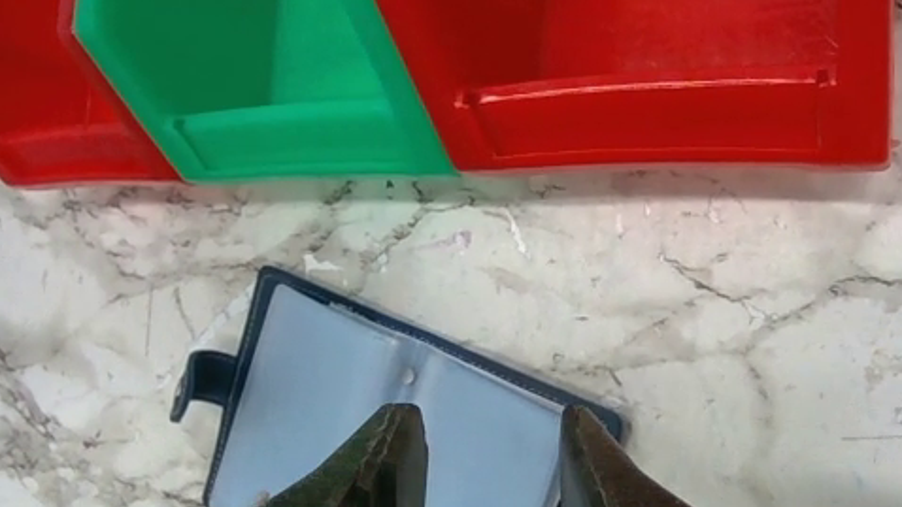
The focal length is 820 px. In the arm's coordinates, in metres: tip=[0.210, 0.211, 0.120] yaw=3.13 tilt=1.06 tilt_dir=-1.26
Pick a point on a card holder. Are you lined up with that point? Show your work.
Card holder: at (333, 359)
Where the gripper would land if lowered straight down: (680, 417)
Offset right in the picture ≈ -0.121 m
Offset up in the picture ≈ 0.021 m
Picture right, in the arm's axes = (cos(yaw), sin(yaw)) = (cos(3.13), sin(3.13)) = (-1.000, 0.012)
Picture up, in the arm's axes = (-sin(yaw), cos(yaw)) = (-0.012, -1.000)
Move = offset right × picture right + offset up × picture up = -0.121 × (-1.000, 0.012) + 0.021 × (-0.012, -1.000) = (0.121, -0.022) m
Target = tip + move = (0.210, 0.211) + (0.121, -0.022) = (0.331, 0.189) m
Distance to move = √(0.121² + (-0.022)²) = 0.123 m
Lined up (within 0.02 m)? 0.123 ≥ 0.02, so no
